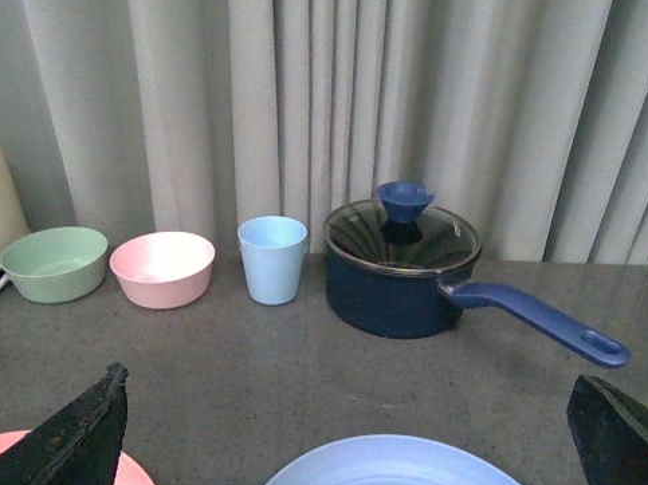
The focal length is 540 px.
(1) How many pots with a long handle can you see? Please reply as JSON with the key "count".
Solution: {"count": 1}
(2) How far does pixel (537, 287) lie from the point of view of this shot in cm?
Solution: 65.3 cm
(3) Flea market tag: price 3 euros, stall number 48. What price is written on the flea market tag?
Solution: The price on the tag is 3 euros.
(4) Tell me if the dark blue lidded pot at (399, 272) is nearer to the camera than 20 cm.
Solution: no
(5) How far away from the viewer does the small pink bowl at (163, 269) sit in cm?
Solution: 64.1 cm
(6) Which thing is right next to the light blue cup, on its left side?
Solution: A pink bowl is just to the left of the light blue cup.
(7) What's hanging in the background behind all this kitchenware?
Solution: Pale grey curtains are hanging in the background.
